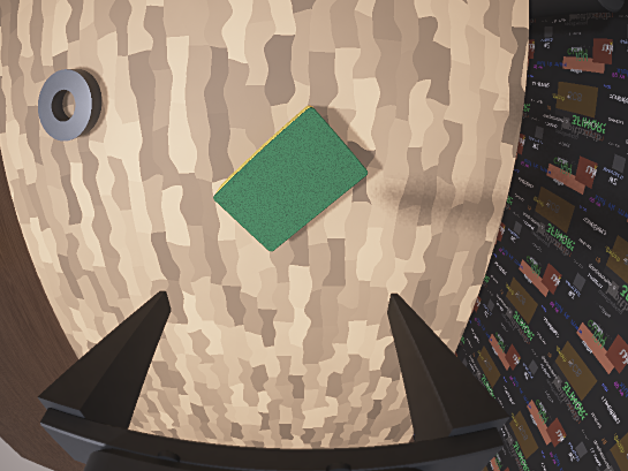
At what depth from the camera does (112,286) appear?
0.337m

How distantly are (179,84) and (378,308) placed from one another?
1.054 ft

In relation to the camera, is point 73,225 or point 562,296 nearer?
point 73,225

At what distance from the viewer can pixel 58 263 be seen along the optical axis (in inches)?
12.48

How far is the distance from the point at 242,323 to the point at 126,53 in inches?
12.64

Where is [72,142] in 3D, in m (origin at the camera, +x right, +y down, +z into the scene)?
(-0.247, -0.100, 0.257)

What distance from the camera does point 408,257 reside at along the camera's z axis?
1.129 feet

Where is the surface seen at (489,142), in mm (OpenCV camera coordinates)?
(181, -97, 290)

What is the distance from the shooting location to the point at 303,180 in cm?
26.4

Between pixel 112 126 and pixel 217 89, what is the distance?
0.366 feet

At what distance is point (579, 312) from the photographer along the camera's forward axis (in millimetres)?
432

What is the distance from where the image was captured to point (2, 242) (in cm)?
117.8

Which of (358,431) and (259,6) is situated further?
(358,431)

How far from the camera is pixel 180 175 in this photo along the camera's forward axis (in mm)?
286

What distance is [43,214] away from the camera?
28.7 cm

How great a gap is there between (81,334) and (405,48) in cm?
54.0
